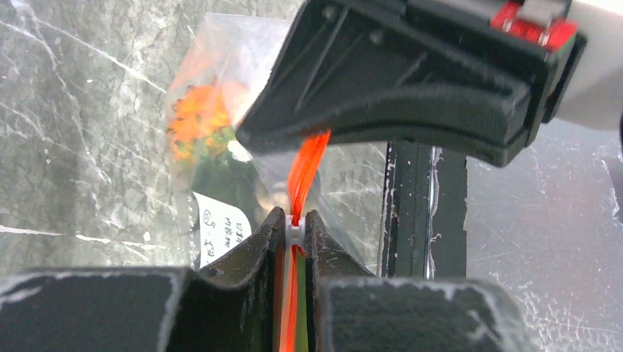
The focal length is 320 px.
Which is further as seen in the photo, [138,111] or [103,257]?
[138,111]

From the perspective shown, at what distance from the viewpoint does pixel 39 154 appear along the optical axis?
1.020ft

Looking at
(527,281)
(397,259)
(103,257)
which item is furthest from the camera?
(527,281)

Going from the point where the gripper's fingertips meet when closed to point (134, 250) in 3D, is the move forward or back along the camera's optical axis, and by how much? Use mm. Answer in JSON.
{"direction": "forward", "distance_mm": 166}

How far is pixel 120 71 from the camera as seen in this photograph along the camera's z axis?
344mm

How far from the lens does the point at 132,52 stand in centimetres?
35.0

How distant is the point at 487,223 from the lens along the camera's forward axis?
415mm

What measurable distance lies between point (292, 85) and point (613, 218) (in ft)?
1.890

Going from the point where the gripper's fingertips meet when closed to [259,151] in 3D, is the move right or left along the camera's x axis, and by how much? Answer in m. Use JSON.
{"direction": "left", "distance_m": 0.019}

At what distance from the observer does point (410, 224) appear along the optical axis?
391 millimetres

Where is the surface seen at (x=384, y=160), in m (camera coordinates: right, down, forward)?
(0.093, -0.022, 0.400)

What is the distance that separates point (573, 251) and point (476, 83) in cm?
49.1

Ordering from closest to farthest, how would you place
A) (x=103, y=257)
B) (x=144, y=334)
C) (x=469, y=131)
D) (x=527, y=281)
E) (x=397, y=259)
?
(x=144, y=334), (x=469, y=131), (x=103, y=257), (x=397, y=259), (x=527, y=281)

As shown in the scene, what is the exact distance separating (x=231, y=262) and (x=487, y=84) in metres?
0.090

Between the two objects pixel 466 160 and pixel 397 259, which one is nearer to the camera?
pixel 397 259

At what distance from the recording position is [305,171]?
0.138 meters

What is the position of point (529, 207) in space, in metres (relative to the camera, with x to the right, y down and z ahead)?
(0.304, 0.042, 0.437)

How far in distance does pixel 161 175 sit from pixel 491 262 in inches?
16.31

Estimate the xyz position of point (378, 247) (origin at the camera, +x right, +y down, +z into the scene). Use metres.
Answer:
(0.081, 0.083, 0.378)

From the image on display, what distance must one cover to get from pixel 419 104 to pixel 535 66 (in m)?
0.033

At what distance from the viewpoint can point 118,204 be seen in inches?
12.59

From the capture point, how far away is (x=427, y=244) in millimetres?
390

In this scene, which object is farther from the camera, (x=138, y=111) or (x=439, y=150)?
(x=439, y=150)

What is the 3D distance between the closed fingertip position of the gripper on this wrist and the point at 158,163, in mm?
246

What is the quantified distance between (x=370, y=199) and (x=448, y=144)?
0.260 meters

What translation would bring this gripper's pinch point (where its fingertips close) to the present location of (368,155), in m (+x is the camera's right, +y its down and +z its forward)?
(0.078, -0.045, 0.247)

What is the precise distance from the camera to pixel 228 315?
0.150ft
